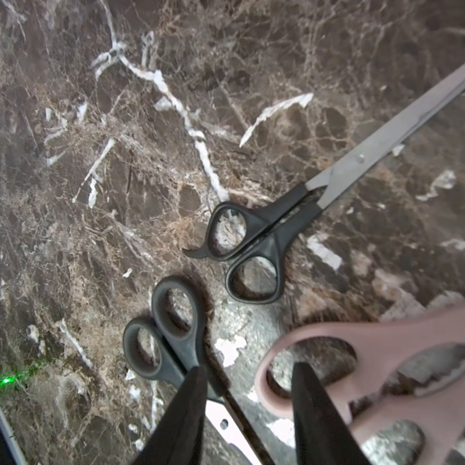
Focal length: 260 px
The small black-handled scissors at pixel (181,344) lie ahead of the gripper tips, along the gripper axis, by 0.038 metres.
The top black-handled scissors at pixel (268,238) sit 0.057 metres from the gripper's fingertips.
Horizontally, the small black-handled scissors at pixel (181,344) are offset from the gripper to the left.
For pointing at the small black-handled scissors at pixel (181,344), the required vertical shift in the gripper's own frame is down.
